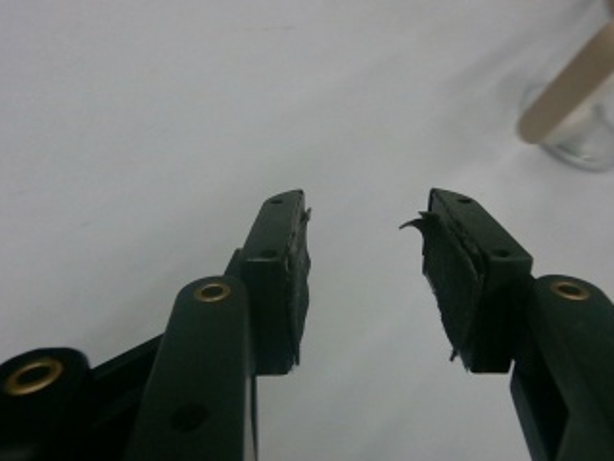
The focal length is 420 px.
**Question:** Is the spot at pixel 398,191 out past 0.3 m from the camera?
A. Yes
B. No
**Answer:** B

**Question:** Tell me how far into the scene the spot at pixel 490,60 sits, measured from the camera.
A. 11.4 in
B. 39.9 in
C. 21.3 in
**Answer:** A

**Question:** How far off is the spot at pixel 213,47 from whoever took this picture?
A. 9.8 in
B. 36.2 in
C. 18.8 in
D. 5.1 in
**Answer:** A

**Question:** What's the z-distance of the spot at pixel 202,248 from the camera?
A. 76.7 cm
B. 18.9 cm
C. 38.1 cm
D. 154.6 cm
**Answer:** B

